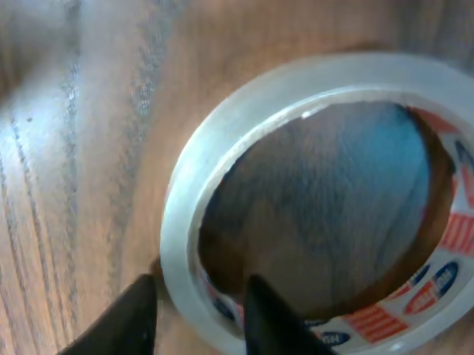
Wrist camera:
The white tape roll closer than 10 cm to the fingertips? Return a boolean. -> True
